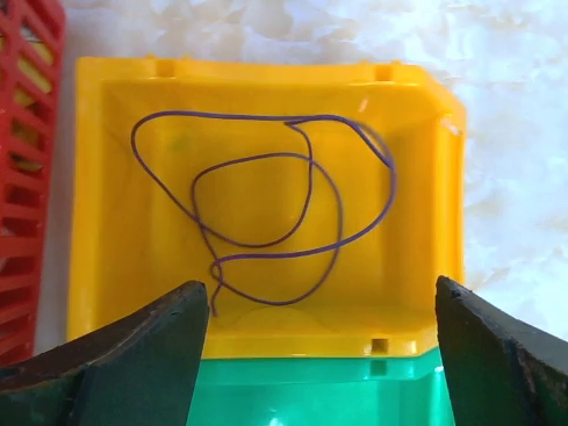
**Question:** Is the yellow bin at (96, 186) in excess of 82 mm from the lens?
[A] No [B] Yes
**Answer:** B

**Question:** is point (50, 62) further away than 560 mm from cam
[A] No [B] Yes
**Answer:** A

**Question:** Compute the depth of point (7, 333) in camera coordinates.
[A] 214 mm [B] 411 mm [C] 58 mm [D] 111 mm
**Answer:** A

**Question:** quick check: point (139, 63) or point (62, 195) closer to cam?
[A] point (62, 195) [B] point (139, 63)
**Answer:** B

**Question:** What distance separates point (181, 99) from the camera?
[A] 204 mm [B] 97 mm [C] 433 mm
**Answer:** A

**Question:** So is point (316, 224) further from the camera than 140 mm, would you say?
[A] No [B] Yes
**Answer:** B

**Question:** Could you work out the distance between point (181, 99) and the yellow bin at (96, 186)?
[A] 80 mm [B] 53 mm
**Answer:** B

